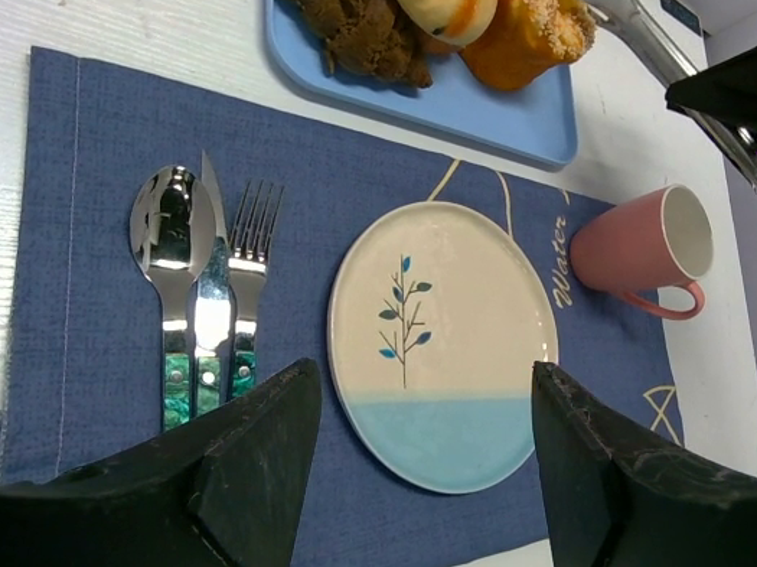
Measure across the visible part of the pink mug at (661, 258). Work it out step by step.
Actual size ~ 11.0 cm
Opposite edges: (591, 287), (711, 238)
Apparent size = sqrt((711 - 591)**2 + (287 - 238)**2) = 130 px
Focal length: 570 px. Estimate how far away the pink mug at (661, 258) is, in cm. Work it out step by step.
Depth = focal length * actual size / apparent size = 570 * 11.0 / 130 = 48.2 cm
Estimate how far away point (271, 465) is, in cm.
10.7
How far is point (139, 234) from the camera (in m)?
0.29
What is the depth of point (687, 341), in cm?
63.0
